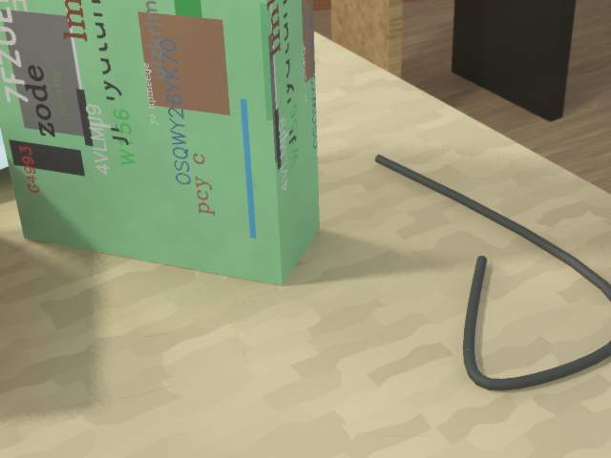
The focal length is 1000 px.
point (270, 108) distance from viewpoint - 0.472m
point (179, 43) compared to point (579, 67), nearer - Point (179, 43)
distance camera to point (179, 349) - 0.484m
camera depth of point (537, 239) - 0.548m
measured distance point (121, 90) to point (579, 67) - 2.573m
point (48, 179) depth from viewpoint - 0.545m
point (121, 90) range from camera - 0.496m
